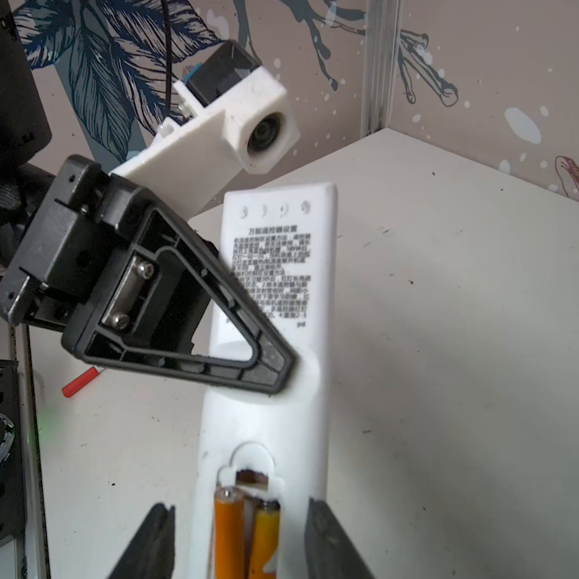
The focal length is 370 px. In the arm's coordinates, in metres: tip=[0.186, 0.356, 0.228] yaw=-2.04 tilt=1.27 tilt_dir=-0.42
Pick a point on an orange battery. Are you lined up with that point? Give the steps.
Orange battery: pixel (267, 515)
Where the gripper would land if lowered straight down: (255, 559)
Error right in the image ≈ 0.006 m
Error up in the image ≈ 0.011 m
Image right, in the arm's axes = (cos(yaw), sin(yaw)) = (cos(-2.04), sin(-2.04)) = (-0.452, -0.892)
Image up, in the arm's axes = (-sin(yaw), cos(yaw)) = (0.892, -0.452)
Move = error right × image right + error up × image up = 0.006 × (-0.452, -0.892) + 0.011 × (0.892, -0.452) = (0.007, -0.010) m
Goal = tip + move = (0.186, 0.356) + (0.007, -0.010) = (0.193, 0.346) m
Length of the move = √(0.007² + (-0.010)²) = 0.012 m
Lined up (within 0.02 m)? 0.012 < 0.02, so yes
